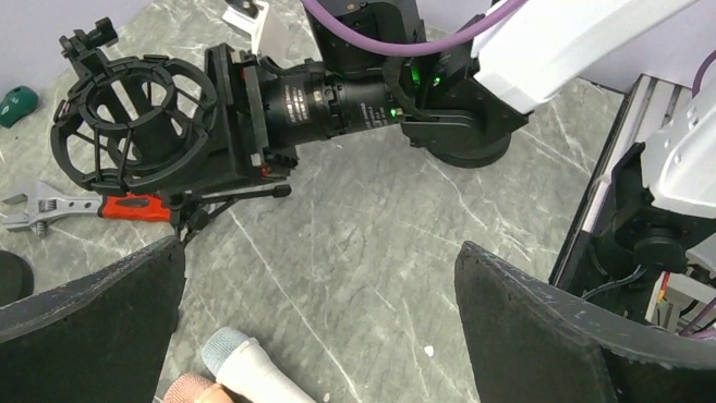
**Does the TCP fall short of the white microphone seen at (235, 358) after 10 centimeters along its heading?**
No

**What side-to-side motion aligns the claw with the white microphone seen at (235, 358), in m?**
0.084 meters to the left

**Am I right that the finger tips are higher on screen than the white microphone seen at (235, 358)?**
Yes

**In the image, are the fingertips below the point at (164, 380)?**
No

